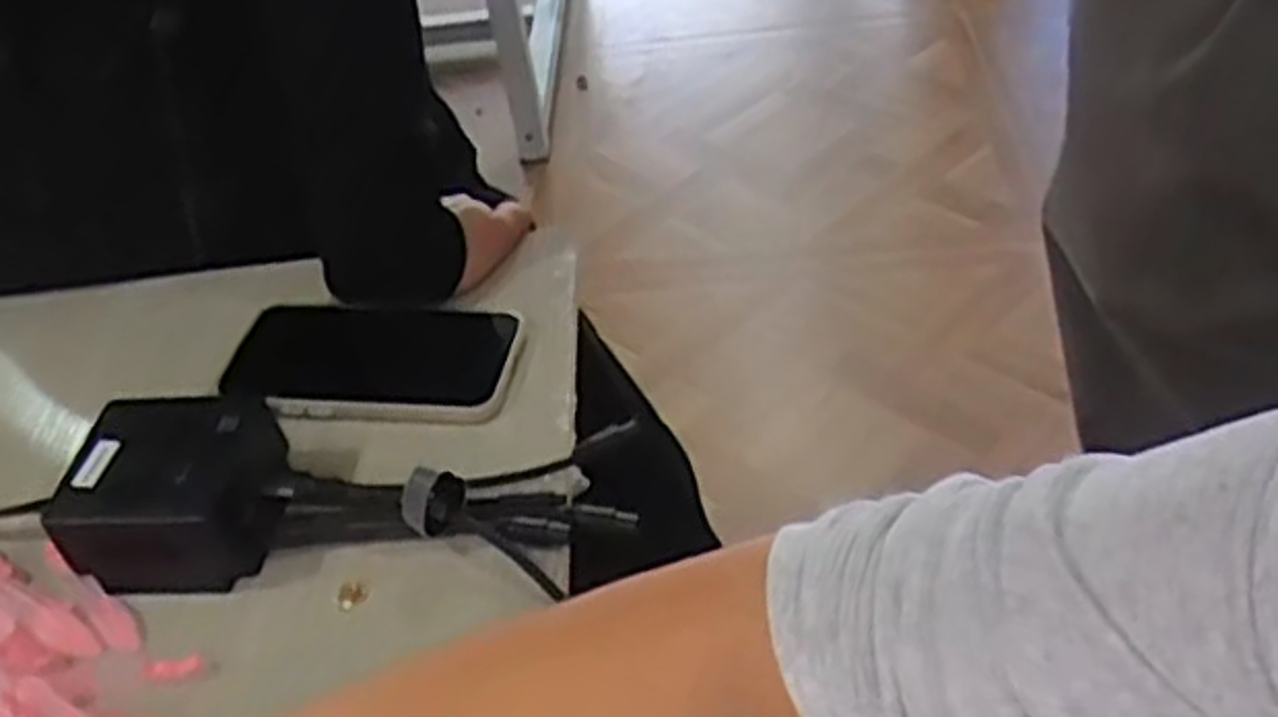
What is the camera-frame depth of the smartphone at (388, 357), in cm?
58.2
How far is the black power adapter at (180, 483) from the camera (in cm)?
51.3
